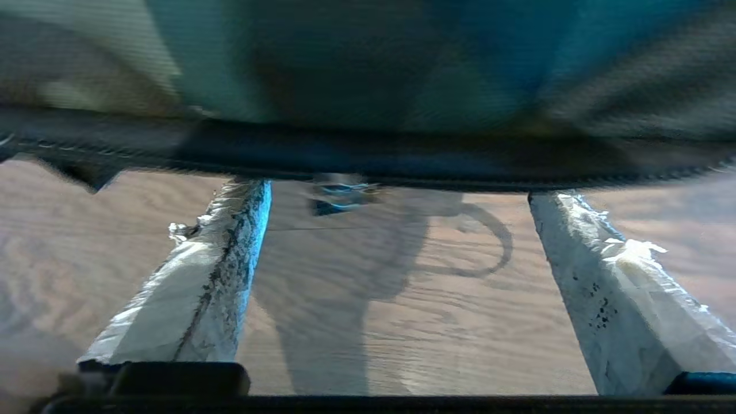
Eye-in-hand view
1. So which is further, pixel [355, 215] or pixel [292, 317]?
Pixel [292, 317] is farther.
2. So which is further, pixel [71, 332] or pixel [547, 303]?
Pixel [71, 332] is farther.
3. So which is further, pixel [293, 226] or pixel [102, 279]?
Pixel [102, 279] is farther.
